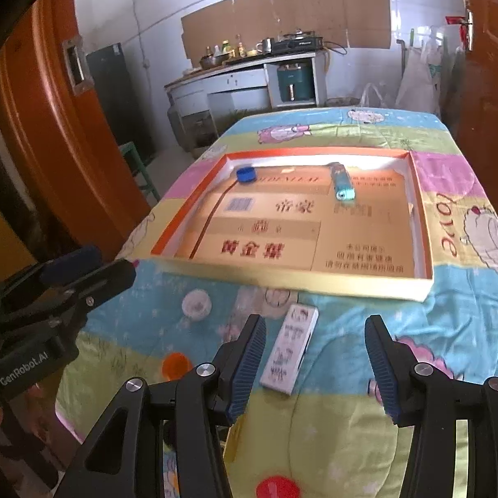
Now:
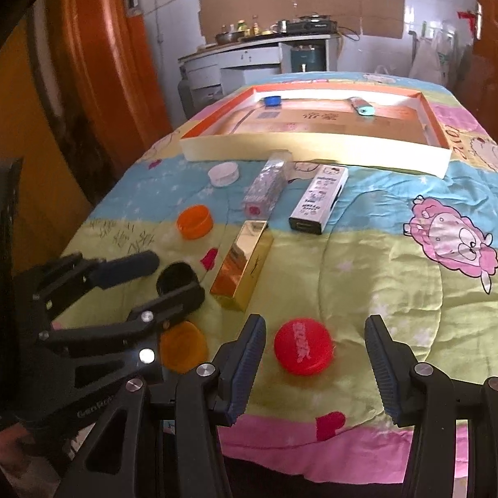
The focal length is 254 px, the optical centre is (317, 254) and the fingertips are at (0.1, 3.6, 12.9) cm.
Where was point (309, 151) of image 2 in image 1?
[279, 281]
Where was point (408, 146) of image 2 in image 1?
[384, 281]
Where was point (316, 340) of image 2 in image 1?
[286, 495]
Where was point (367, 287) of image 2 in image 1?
[327, 453]
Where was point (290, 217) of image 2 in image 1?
[259, 383]
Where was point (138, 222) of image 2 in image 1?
[129, 350]
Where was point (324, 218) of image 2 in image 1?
[292, 382]
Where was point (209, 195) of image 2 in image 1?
[186, 329]
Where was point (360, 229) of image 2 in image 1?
[325, 392]
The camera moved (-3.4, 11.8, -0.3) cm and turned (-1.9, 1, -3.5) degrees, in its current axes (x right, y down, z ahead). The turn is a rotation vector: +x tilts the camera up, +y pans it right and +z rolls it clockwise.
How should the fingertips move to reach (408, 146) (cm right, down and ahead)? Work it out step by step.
In image 1: (384, 281)
Lens distortion: too large to triangulate
Depth ≈ 20.7 cm
Right of the camera ≈ 8.4 cm
Down from the camera ≈ -10.0 cm
Offset = (right, down, depth) - fingertips = (8.4, -10.0, 20.7) - (0.1, 3.6, 12.9) = (8.3, -13.6, 7.8) cm
Between the fingers? no
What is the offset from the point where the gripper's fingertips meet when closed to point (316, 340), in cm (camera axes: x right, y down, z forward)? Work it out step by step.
In image 1: (286, 495)
Lens distortion: too large to triangulate
Depth ≈ 12.3 cm
Right of the camera = (x - centre x) · depth / focal length = (316 - 317) · 12.3 / 254 = 0.0 cm
Down from the camera = (y - centre y) · depth / focal length = (340 - 254) · 12.3 / 254 = 4.2 cm
Offset = (right, down, depth) - fingertips = (0.0, 4.2, 12.3) - (0.1, 3.6, 12.9) = (-0.1, 0.6, -0.6) cm
Between the fingers? yes
